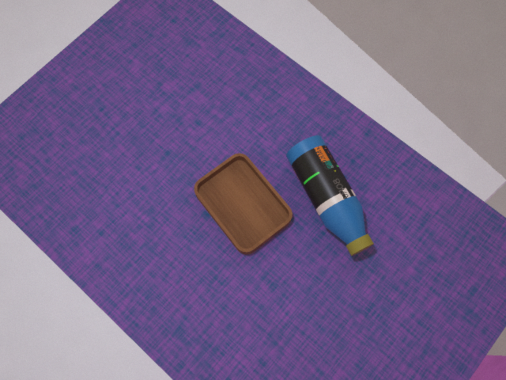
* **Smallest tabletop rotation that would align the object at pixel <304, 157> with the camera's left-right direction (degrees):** 64°
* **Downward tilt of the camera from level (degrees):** 72°
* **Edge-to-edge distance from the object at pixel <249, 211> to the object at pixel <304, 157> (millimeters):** 26 mm
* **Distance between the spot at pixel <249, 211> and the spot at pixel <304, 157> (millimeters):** 98 mm
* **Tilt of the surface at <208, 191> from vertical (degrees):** 90°
